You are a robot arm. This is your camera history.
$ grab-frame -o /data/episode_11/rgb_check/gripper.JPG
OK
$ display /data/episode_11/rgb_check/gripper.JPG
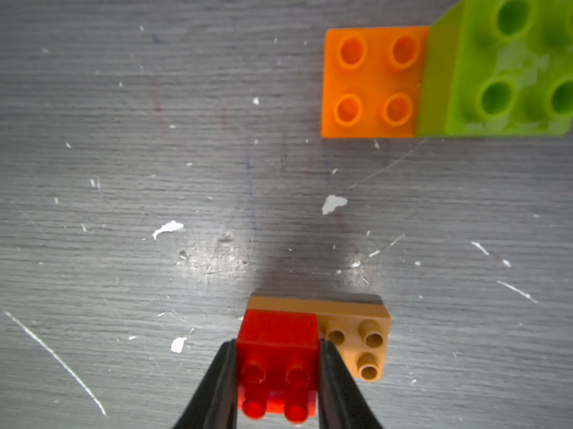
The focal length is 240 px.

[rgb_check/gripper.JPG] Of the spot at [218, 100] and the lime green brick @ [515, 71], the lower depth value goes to the lime green brick @ [515, 71].
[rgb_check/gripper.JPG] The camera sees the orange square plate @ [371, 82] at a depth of 7.7 centimeters.
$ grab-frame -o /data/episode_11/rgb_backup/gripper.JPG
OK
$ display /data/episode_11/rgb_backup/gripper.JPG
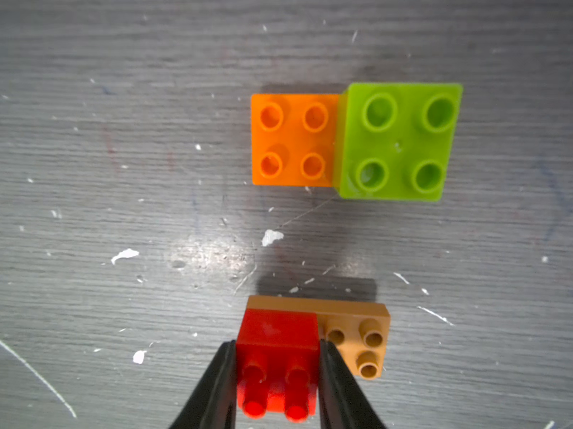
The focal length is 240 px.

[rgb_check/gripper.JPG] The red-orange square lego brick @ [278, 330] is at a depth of 9.5 centimeters.
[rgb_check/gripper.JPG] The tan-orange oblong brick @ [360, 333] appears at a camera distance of 10.2 centimeters.
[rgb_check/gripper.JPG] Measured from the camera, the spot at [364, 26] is 8.3 centimeters away.
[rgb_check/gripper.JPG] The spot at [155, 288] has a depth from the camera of 11.7 centimeters.
